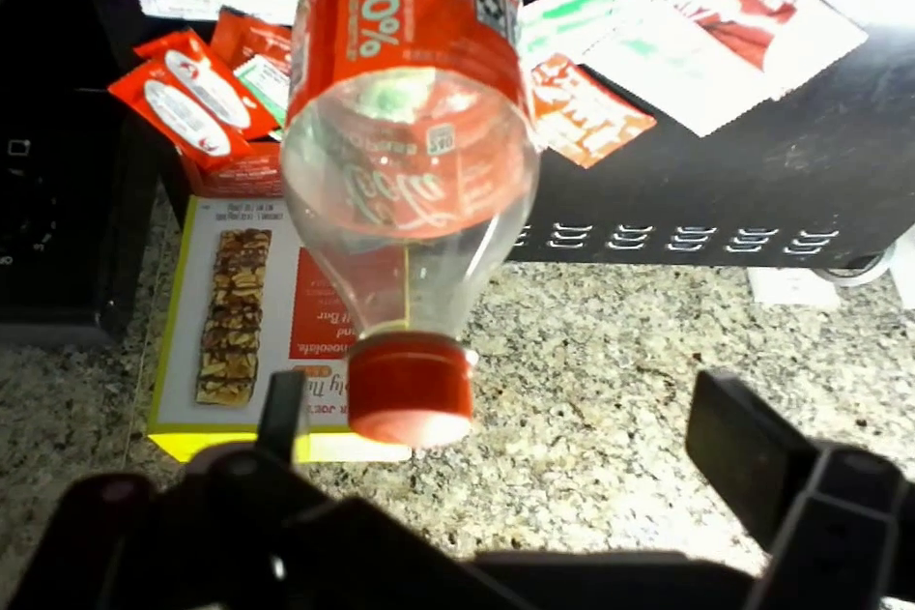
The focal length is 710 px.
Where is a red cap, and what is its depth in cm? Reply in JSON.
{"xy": [410, 366], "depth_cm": 15.5}
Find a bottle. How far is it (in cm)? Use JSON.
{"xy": [410, 160], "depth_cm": 16.9}
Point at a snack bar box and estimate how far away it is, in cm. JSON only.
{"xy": [260, 323], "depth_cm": 39.6}
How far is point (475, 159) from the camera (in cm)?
17.1
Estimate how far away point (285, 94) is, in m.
0.362
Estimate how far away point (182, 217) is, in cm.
46.6
